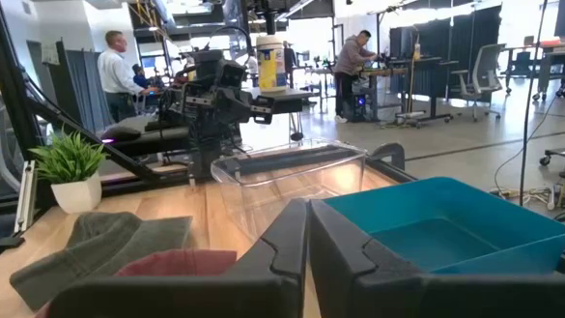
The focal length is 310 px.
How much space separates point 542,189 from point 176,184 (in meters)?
2.608

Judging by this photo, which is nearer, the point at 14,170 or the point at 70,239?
the point at 70,239

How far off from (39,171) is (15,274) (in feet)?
1.062

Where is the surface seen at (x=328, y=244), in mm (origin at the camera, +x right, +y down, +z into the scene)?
(11, 21, 78)

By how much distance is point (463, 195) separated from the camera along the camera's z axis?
0.447 meters

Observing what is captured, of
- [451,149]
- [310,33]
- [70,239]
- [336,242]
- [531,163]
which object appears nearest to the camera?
[336,242]

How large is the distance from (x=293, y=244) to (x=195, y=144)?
68.5 cm

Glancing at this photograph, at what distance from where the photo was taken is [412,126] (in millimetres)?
4266

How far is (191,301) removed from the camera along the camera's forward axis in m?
0.034

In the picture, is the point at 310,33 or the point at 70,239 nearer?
the point at 70,239

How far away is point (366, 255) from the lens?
6.6cm

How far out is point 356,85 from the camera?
4443 millimetres

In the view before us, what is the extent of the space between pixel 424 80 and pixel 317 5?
192.6 centimetres

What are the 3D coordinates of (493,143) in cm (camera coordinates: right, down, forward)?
(223.0, -16.4, 330.6)

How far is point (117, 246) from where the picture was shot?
17.20 inches

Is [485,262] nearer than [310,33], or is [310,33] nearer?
[485,262]

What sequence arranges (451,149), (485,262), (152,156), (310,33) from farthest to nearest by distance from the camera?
(310,33)
(451,149)
(152,156)
(485,262)

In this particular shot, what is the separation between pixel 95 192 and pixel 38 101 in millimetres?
215

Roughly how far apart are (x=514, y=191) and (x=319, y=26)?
3487mm

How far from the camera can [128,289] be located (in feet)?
0.110

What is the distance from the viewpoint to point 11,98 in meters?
0.603

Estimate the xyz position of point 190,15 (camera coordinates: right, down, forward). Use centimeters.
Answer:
(-134.8, -210.2, 455.5)

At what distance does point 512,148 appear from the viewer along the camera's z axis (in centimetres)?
310.8
